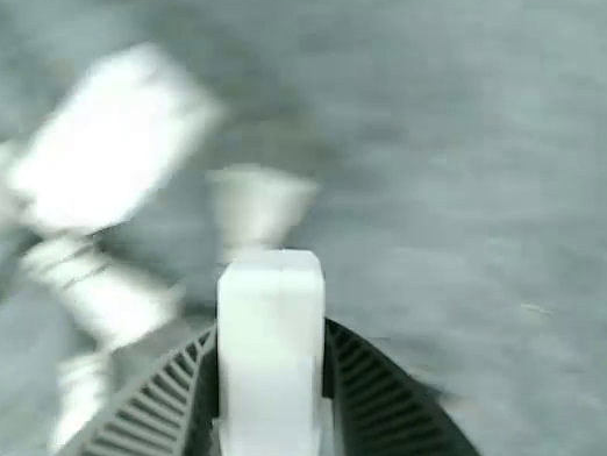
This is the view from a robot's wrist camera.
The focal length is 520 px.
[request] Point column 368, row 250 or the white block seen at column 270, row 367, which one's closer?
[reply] I'd say the white block seen at column 270, row 367.
